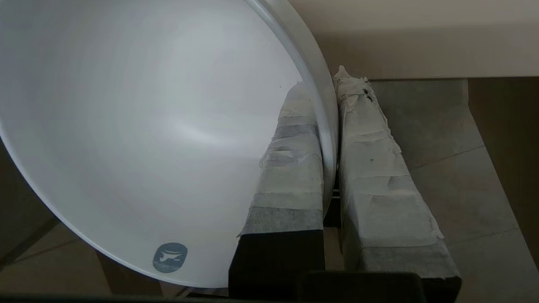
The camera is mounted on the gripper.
The z-distance from the camera to the small grey-blue sticker is 15 cm.
